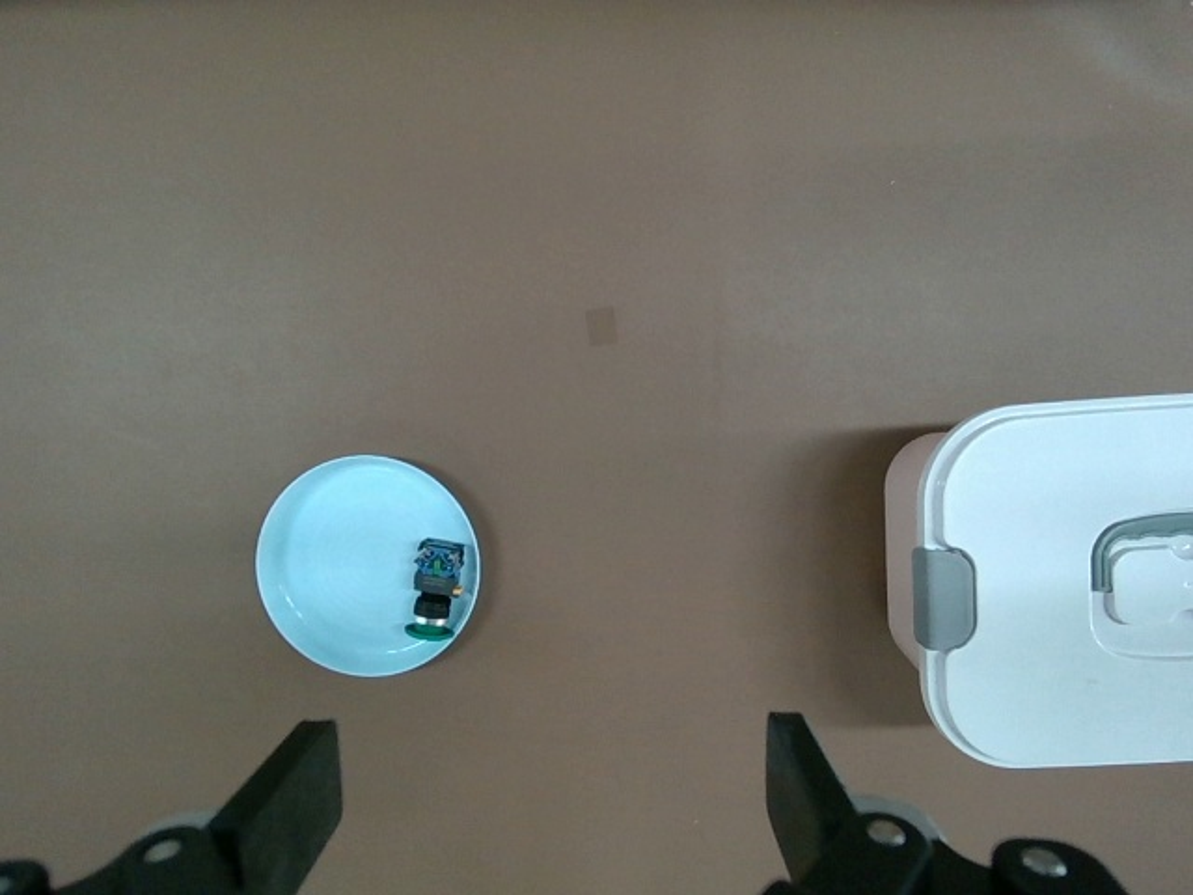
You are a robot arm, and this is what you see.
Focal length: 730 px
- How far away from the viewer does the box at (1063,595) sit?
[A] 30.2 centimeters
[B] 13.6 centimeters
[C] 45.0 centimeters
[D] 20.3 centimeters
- [C]
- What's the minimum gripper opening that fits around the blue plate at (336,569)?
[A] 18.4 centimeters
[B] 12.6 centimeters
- [A]
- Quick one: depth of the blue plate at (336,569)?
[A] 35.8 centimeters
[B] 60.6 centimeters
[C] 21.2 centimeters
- [B]
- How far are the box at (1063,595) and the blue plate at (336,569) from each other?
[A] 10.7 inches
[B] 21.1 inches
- [B]
